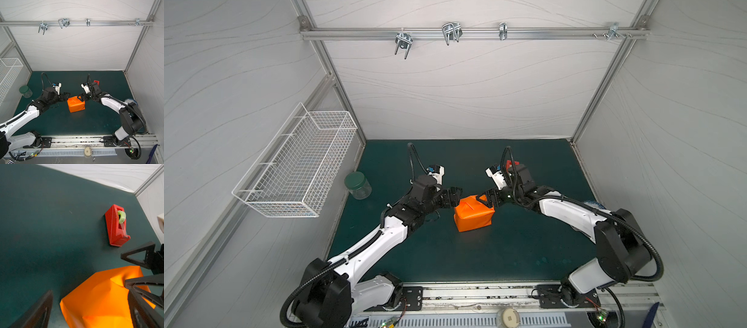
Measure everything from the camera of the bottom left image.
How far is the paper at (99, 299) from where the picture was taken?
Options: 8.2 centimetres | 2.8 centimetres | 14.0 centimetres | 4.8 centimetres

14.0 centimetres

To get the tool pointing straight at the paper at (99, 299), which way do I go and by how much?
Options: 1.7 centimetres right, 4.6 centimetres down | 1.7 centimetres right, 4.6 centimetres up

1.7 centimetres right, 4.6 centimetres down

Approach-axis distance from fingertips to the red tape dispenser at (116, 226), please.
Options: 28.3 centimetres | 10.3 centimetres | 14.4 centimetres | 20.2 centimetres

28.3 centimetres

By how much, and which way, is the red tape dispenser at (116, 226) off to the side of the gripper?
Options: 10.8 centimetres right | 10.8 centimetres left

10.8 centimetres right

